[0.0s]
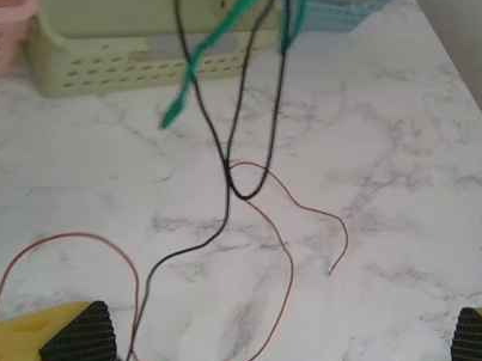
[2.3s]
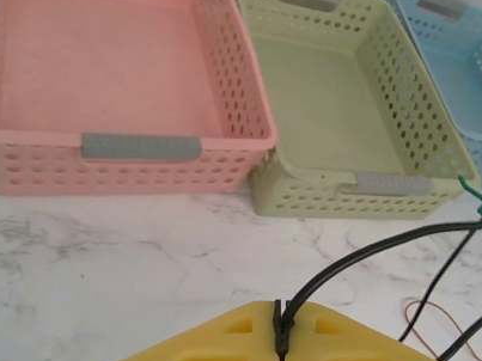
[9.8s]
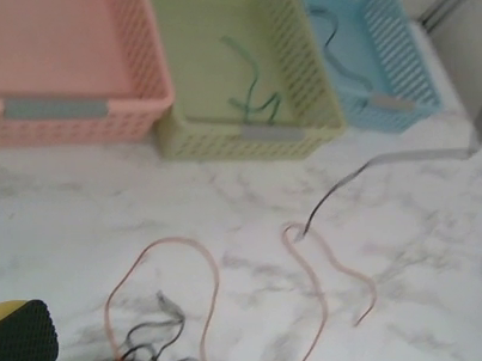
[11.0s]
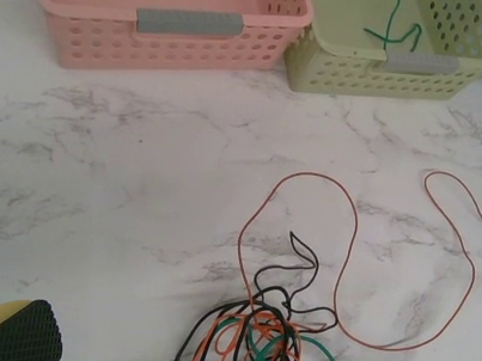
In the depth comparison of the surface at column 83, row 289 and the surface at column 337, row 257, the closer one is the surface at column 83, row 289.
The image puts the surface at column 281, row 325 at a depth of 336 millimetres.
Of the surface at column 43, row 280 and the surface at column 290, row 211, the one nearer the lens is the surface at column 43, row 280.
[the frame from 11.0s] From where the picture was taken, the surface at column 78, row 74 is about 402 millimetres away.
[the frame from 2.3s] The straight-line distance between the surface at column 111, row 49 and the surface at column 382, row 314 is 365 millimetres.
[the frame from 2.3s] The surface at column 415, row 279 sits 434 millimetres from the camera.
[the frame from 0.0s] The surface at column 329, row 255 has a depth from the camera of 437 millimetres.
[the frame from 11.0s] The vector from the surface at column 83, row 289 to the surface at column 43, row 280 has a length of 27 millimetres.
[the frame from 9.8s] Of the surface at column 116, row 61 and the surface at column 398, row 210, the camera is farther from the surface at column 398, row 210.
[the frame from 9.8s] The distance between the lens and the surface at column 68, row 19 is 546 millimetres.
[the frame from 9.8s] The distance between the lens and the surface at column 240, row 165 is 554 millimetres.
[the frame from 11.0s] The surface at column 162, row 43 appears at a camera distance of 378 millimetres.
